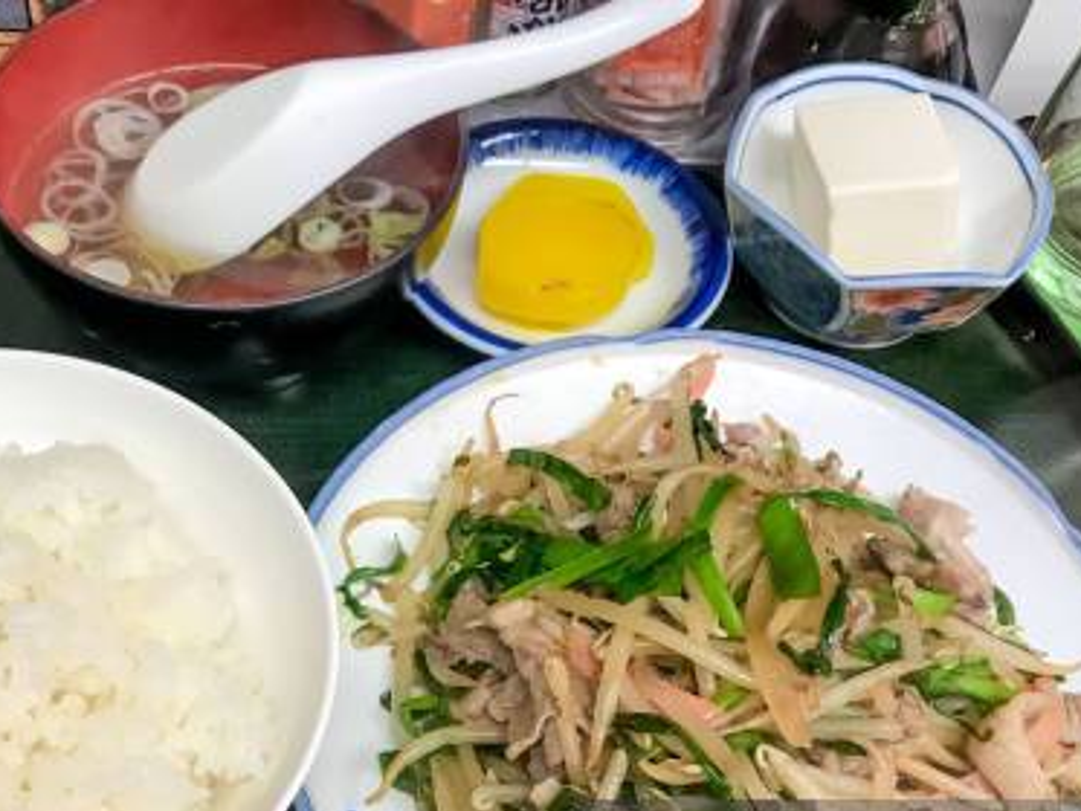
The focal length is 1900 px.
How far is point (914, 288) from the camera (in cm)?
47.2
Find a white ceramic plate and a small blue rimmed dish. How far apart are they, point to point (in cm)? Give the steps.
White ceramic plate: at (891, 464), depth ≈ 46.0 cm
Small blue rimmed dish: at (589, 154), depth ≈ 52.7 cm
Difference across the image ≈ 11.4 cm
Depth difference = 52.7 - 46.0 = 6.7 cm
Distance = sqrt(difference across the image^2 + depth difference^2) = sqrt(11.4^2 + 6.7^2) = 13.2 cm
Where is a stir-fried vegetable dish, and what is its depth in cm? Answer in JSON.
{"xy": [688, 676], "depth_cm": 41.4}
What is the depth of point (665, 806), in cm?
40.5
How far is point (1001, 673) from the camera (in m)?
0.424
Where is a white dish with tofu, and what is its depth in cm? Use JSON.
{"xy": [882, 201], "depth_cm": 48.2}
